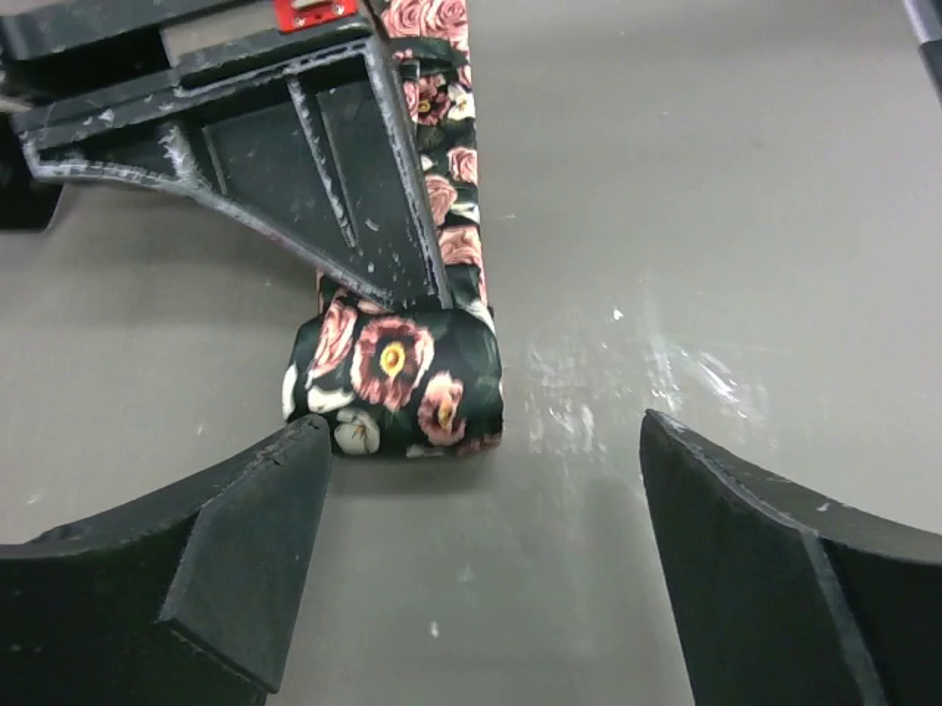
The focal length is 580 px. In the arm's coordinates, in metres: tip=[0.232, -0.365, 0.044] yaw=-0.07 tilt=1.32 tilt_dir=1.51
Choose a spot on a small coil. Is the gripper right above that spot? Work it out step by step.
Small coil: at (393, 383)
Spot straight below the gripper: (482, 427)
Error right in the image ≈ -0.021 m
Error up in the image ≈ 0.008 m
Image right, in the arm's axes = (cos(yaw), sin(yaw)) = (cos(-0.07), sin(-0.07)) = (0.998, -0.070)
Image up, in the arm's axes = (-sin(yaw), cos(yaw)) = (0.070, 0.998)
Move = error right × image right + error up × image up = -0.021 × (0.998, -0.070) + 0.008 × (0.070, 0.998) = (-0.020, 0.009) m
Target = tip + move = (0.232, -0.365) + (-0.020, 0.009) = (0.212, -0.356) m
Length of the move = √((-0.020)² + 0.009²) = 0.022 m
Lined up (within 0.02 m)? 0.022 ≥ 0.02, so no
